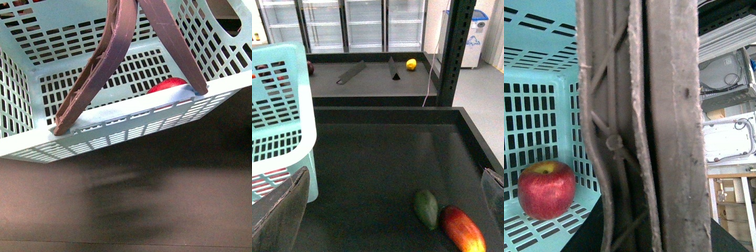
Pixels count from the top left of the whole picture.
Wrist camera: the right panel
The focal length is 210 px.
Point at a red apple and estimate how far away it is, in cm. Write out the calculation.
Location: (546, 188)
Edges: (546, 161), (546, 220)
Apparent span = 220 - 161 = 59 px
True span ≈ 7.8 cm
Distance = focal length · true span / apparent span = 210 · 7.8 / 59 = 27.8 cm
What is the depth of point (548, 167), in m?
0.292
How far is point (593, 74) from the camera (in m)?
0.082
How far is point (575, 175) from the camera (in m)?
0.346
